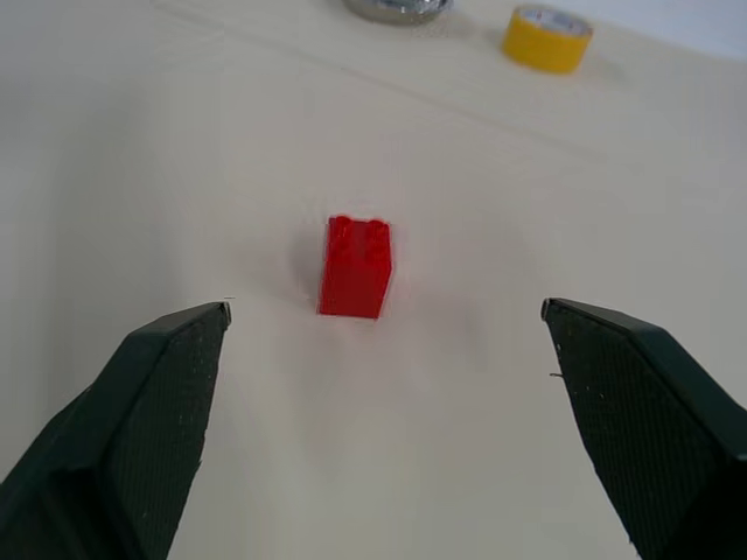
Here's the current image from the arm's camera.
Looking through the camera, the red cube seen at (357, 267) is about 20 centimeters away.
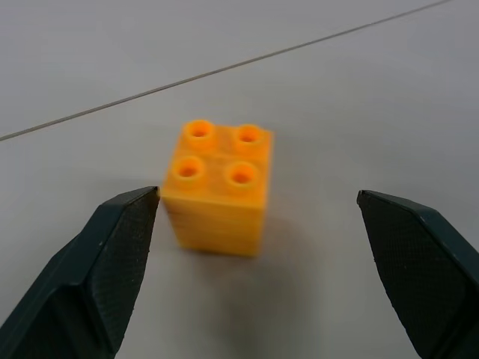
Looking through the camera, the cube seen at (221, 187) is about 9 centimeters away.
